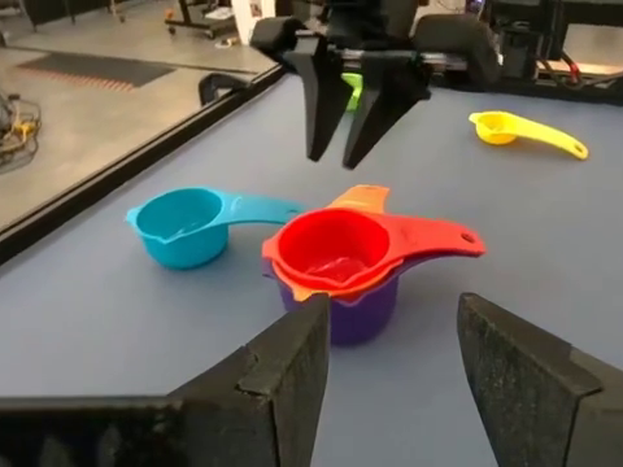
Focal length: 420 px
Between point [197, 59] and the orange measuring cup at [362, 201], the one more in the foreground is the orange measuring cup at [362, 201].
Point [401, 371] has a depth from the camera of 25cm.
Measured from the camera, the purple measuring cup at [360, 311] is 25cm away.
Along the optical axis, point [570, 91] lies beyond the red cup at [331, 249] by 24cm.
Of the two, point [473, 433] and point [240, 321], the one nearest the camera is point [473, 433].
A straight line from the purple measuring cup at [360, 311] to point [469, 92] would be 46cm long.
